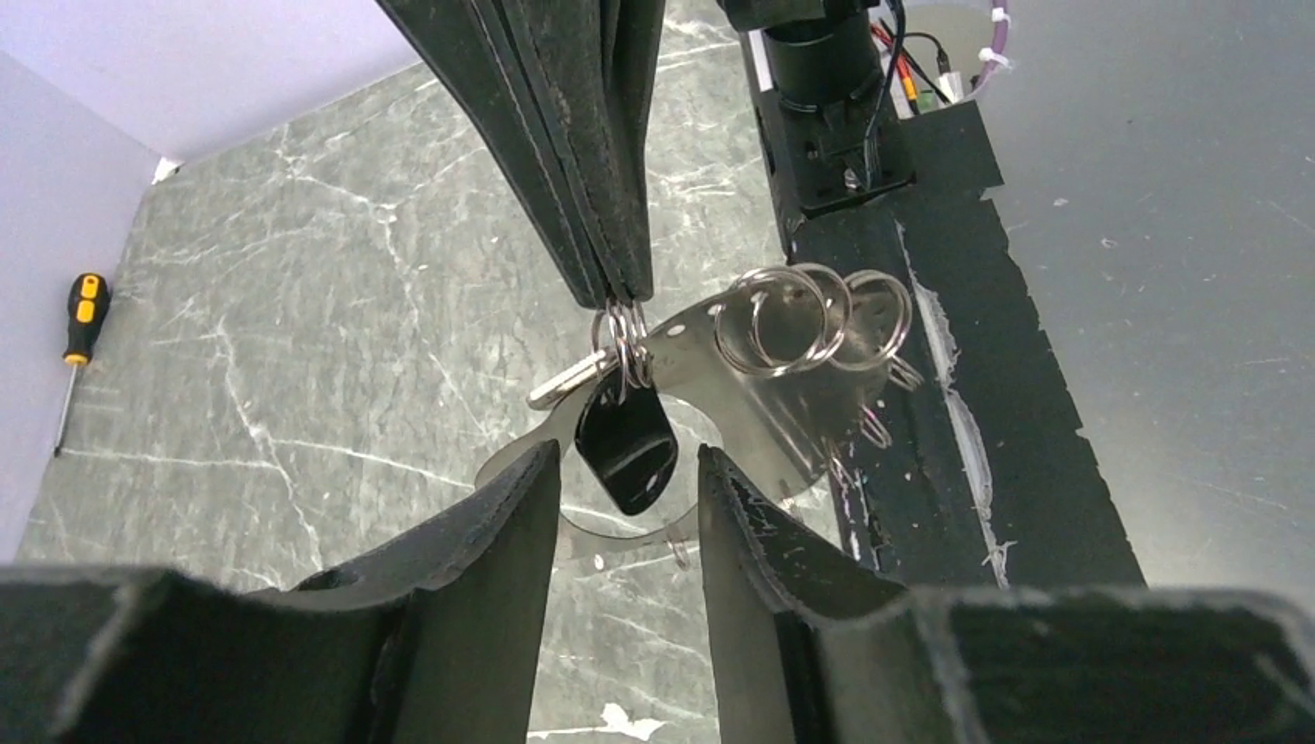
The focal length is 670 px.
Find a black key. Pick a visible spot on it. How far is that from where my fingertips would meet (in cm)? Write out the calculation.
Where the fingertips would meet: pixel (628, 455), depth ≈ 14.9 cm
Black key: pixel (627, 448), depth ≈ 13.9 cm
Ahead = object depth − fingertip depth = 13.9 − 14.9 = -1.0 cm
Right of the fingertips ≈ 0.0 cm
Down from the fingertips ≈ -0.2 cm
Distance = √(ahead² + right² + down²) = √((-1.0)² + 0.0² + (-0.2)²) = 1.0 cm
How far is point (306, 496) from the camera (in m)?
0.482
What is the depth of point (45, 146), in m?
0.688
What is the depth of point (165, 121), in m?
0.760
